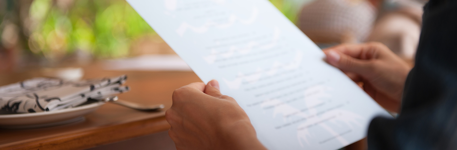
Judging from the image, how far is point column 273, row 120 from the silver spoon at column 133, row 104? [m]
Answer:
0.262 m
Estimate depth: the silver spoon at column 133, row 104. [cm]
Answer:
65.8 cm
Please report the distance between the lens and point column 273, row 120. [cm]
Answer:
56.8 cm
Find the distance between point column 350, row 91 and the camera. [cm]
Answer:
66.7 cm
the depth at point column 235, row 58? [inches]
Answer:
23.7 in
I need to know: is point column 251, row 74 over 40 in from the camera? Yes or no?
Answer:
No
